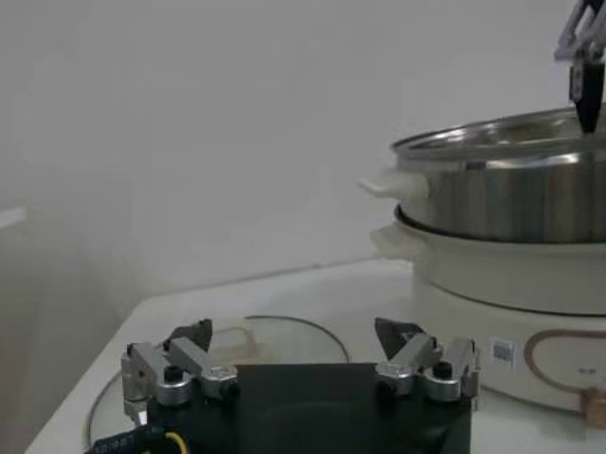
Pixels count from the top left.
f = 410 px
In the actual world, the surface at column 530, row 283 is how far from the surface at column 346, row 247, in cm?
~43.9 cm
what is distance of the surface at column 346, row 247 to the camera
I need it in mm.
~745 mm
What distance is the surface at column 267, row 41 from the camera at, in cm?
~65.8 cm
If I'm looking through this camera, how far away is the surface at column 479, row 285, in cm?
~34.4 cm
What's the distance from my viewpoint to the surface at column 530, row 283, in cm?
~31.6 cm
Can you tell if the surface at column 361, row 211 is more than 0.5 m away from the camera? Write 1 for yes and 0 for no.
1
